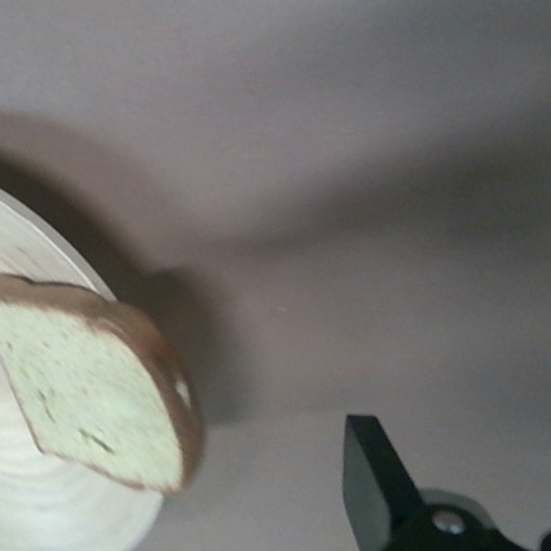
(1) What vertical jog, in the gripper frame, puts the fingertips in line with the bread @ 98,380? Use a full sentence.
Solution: The up/down offset of the bread @ 98,380 from the tool axis, in the gripper's own frame, is 4.5 cm down.
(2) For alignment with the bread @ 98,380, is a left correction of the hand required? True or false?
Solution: True.
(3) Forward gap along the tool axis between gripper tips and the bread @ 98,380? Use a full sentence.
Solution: Projected onto the approach axis, the distance from the fingertips to the bread @ 98,380 comes to 13.9 cm.
